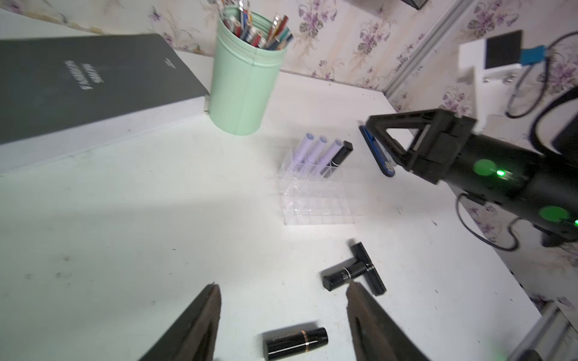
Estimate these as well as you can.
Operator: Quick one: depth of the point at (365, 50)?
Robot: approximately 66.4 cm
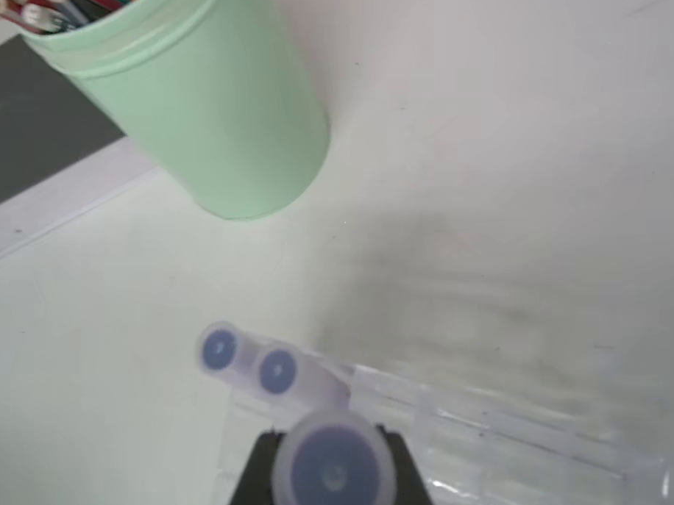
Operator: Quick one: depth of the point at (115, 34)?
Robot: approximately 17.5 cm
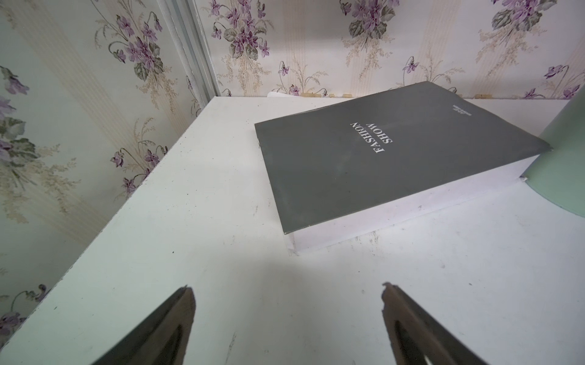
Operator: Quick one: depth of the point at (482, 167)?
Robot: approximately 19.0 cm
